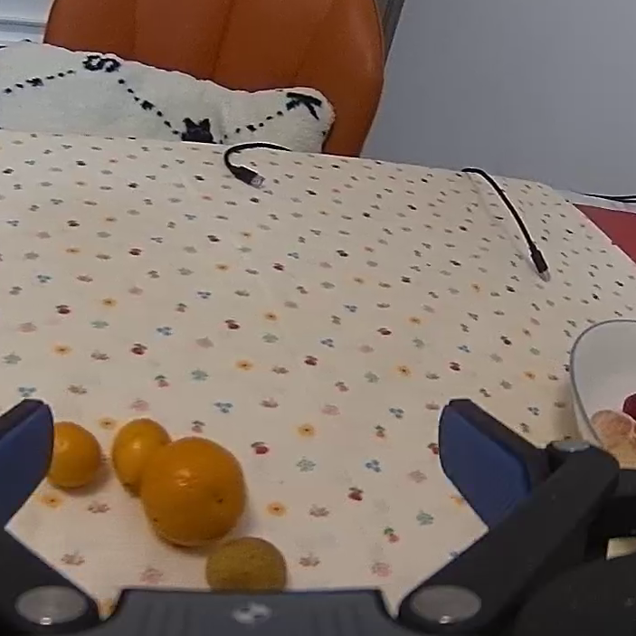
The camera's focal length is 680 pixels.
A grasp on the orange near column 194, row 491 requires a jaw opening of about 3.7 cm.
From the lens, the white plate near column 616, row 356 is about 36.7 cm away.
